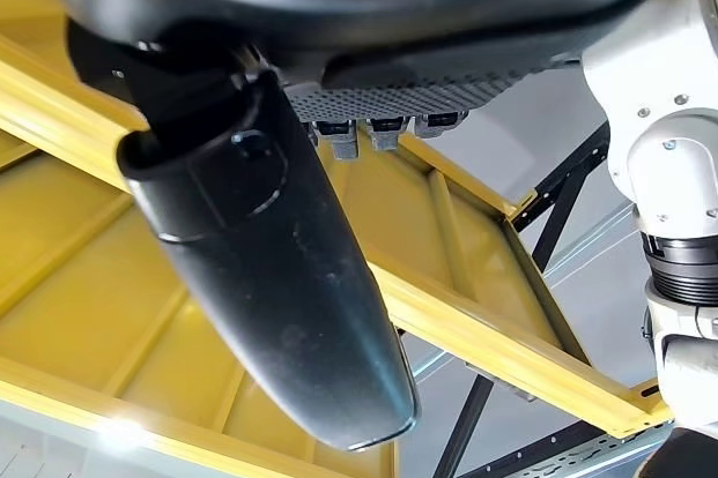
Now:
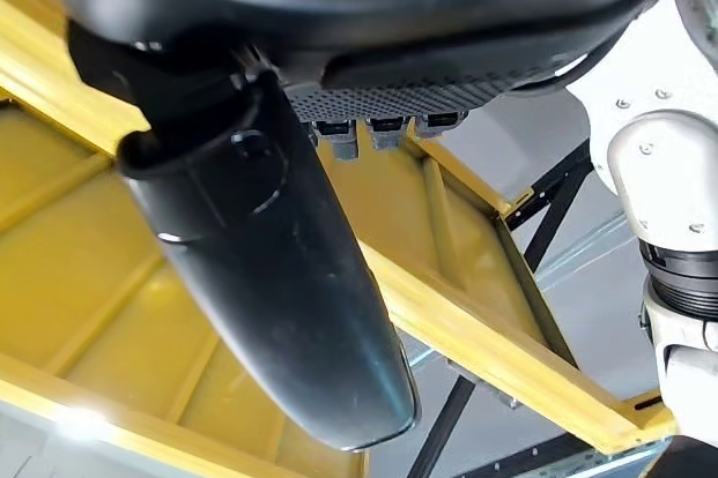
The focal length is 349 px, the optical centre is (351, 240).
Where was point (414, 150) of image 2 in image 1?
[419, 164]
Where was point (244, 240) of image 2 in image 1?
on the gripper
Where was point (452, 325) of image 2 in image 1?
[460, 329]
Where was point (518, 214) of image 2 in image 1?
[524, 215]
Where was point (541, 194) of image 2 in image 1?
[545, 195]
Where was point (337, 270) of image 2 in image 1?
on the gripper
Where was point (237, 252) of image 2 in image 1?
on the gripper
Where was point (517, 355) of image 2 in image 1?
[523, 353]
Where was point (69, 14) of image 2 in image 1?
on the gripper
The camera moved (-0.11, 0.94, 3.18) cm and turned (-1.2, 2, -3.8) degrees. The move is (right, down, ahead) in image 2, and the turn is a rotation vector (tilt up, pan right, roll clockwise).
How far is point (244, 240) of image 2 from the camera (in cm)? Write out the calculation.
Match in image 1: it moves with the camera, so can't triangulate
Depth ≈ 5.1 cm
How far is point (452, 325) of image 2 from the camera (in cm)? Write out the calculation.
Match in image 1: (460, 329)
Lens distortion: small
With the camera's turn undone = (460, 329) rotated by (1.2, -2, 3.8) degrees = (440, 327)
Parallax in x = 440 - 452 = -12 px
Pixels from centre = 440 - 351 = 89 px
Depth = (focal length · move right - pixels from centre · move ahead) / parallax = (349 · (-0.11) - 89 · 3.18) / (-12) = (-38.39 - 283.02) / (-12) = -321.41 / (-12) = 26.8 cm
